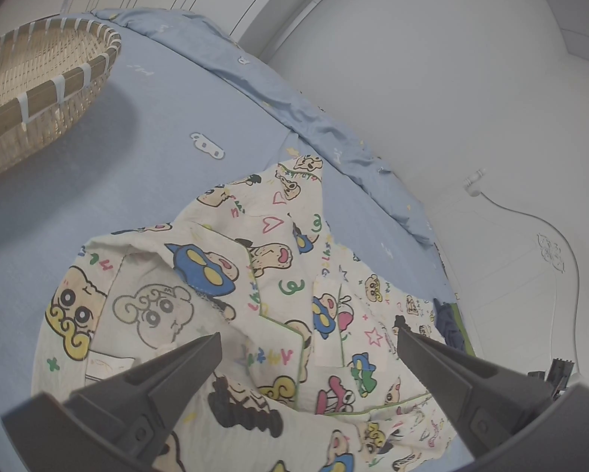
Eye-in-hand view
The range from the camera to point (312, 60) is 105.9 centimeters.
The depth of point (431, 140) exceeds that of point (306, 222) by 106.9 centimeters.
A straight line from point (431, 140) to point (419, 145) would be 11.8 centimeters long.
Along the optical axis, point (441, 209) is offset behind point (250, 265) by 94.3 centimeters.
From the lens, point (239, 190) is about 20.1 centimeters away.
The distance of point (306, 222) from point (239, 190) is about 8.7 centimeters.
